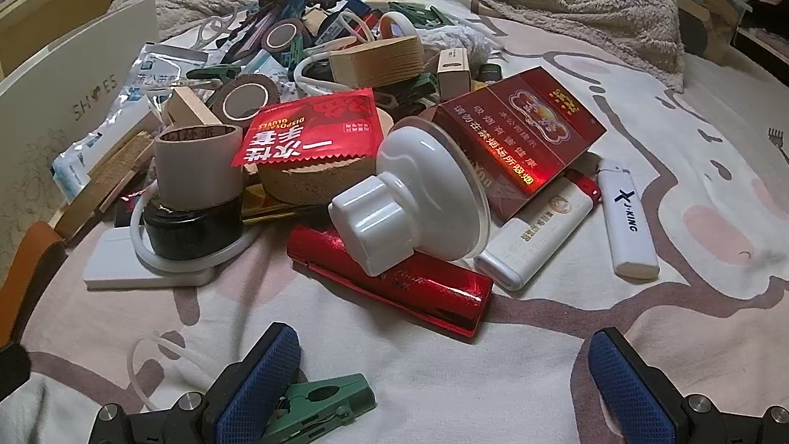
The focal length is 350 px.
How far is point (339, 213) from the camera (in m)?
0.101
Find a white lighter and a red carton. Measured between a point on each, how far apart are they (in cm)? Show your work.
White lighter: at (525, 243), depth: about 13.0 cm
Red carton: at (522, 127), depth: about 15.0 cm
Difference across the image: about 5.2 cm
Depth difference = 15.0 - 13.0 = 2.0 cm
Straight-line distance = sqrt(difference across the image^2 + depth difference^2) = sqrt(5.2^2 + 2.0^2) = 5.6 cm
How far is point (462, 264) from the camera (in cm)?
12.8
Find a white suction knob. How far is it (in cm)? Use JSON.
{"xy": [426, 200], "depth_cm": 10.1}
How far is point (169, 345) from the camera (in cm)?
9.2
